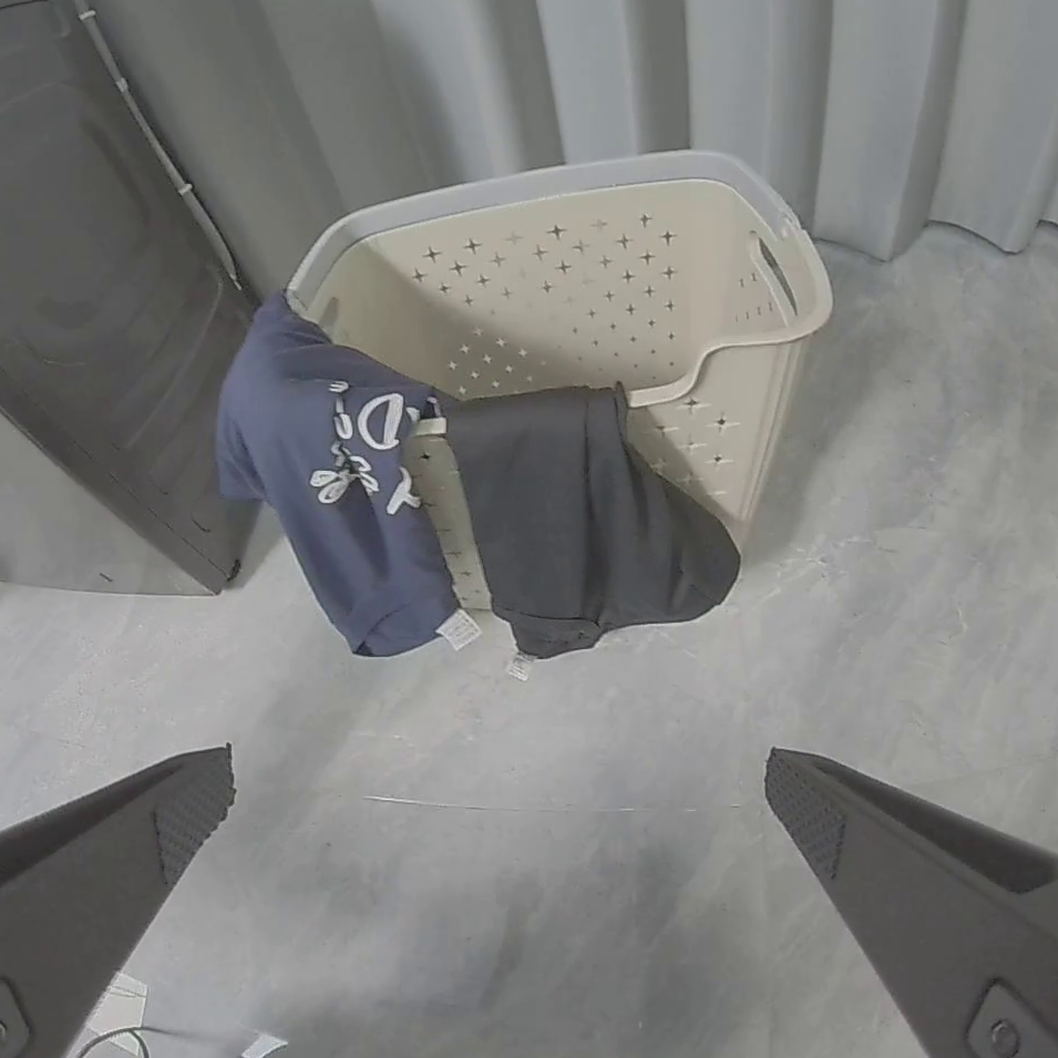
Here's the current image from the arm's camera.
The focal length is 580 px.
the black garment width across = 138 mm
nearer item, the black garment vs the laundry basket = The black garment
